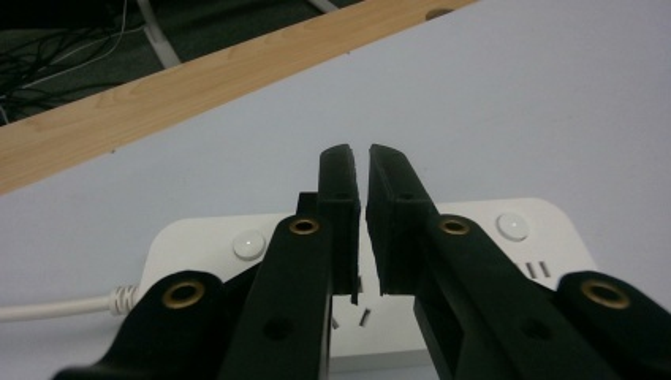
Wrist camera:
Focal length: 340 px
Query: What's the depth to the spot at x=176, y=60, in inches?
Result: 55.4 in
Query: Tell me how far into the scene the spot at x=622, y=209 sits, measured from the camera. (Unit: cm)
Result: 21.4 cm
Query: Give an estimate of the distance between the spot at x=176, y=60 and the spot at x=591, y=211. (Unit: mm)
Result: 1545 mm
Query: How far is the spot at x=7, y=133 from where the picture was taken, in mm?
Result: 272 mm
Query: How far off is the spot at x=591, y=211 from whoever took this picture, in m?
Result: 0.213 m
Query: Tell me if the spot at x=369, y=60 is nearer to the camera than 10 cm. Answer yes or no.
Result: no
